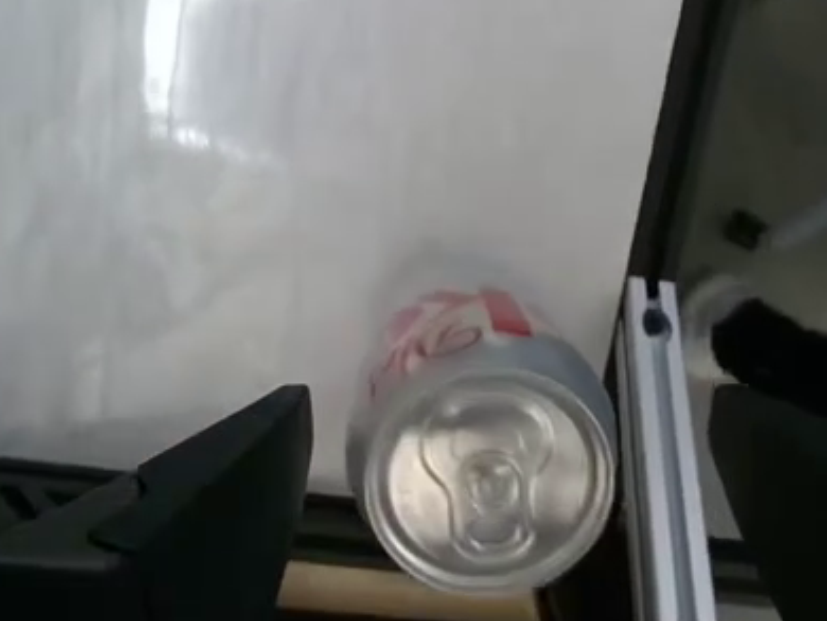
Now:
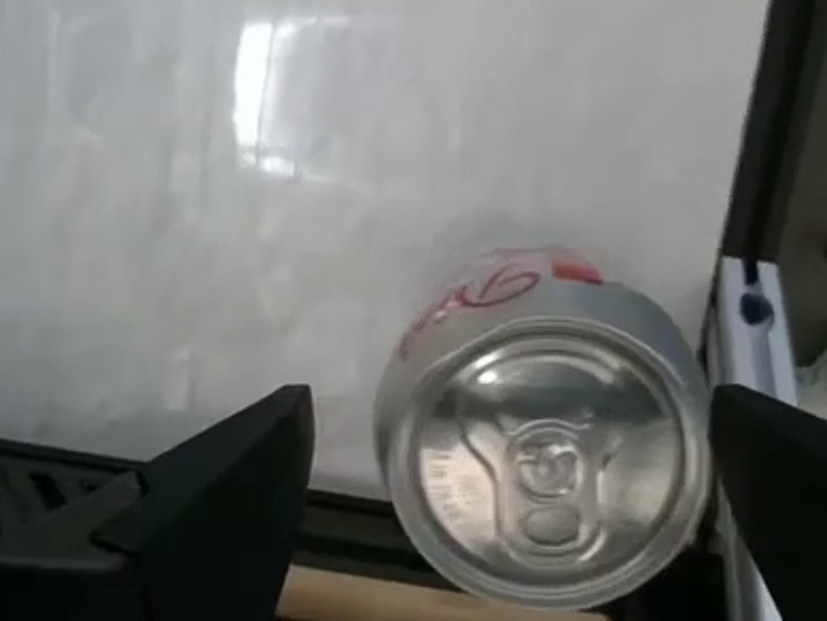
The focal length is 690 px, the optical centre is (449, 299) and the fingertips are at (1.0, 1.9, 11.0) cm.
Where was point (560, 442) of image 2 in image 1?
[500, 465]
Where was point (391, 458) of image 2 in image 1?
[365, 478]
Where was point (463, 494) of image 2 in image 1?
[423, 507]
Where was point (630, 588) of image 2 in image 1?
[555, 575]
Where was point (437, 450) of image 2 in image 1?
[403, 472]
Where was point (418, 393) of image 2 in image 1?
[387, 428]
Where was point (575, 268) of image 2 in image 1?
[509, 320]
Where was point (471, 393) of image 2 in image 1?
[430, 427]
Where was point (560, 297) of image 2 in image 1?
[500, 350]
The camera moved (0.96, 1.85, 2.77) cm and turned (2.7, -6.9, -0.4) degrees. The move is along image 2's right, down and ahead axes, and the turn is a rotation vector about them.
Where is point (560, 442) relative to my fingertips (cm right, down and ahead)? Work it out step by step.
Match in image 1: (500, 465)
Lens distortion: small
Corrected for the turn = (500, 465) rotated by (-2.7, 6.9, 0.4) degrees = (585, 504)
Shift in y = 504 - 442 = 62 px
Pixels from centre = 504 - 299 = 205 px
Depth = (focal length · move down - pixels from centre · move ahead) / shift = (690 · 1.85 - 205 · 2.77) / 62 = (1276.5 - 567.85) / 62 = 708.65 / 62 = 11.4 cm
Right of the camera = (x - centre x) · depth / focal length = (560 - 449) · 11.4 / 690 = 1.8 cm
Down from the camera = (y - centre y) · depth / focal length = (442 - 299) · 11.4 / 690 = 2.4 cm
Offset = (right, down, depth) - fingertips = (1.8, 2.4, 11.4) - (1.0, 1.9, 11.0) = (0.8, 0.5, 0.4) cm
Between the fingers? yes
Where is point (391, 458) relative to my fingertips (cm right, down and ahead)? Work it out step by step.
Match in image 1: (365, 478)
Lens distortion: small
Corrected for the turn = (365, 478) rotated by (-2.7, 6.9, 0.4) degrees = (447, 511)
Shift in x = 447 - 391 = 56 px
Pixels from centre = 447 - 449 = -2 px
Depth = (focal length · move right - pixels from centre · move ahead) / shift = (690 · 0.96 - (-2) · 2.77) / 56 = (662.4 - (-5.54)) / 56 = 667.94 / 56 = 11.9 cm
Right of the camera = (x - centre x) · depth / focal length = (391 - 449) · 11.9 / 690 = -1.0 cm
Down from the camera = (y - centre y) · depth / focal length = (458 - 299) · 11.9 / 690 = 2.7 cm
Offset = (right, down, depth) - fingertips = (-1.0, 2.7, 11.9) - (1.0, 1.9, 11.0) = (-2.0, 0.8, 0.9) cm
Between the fingers? maybe
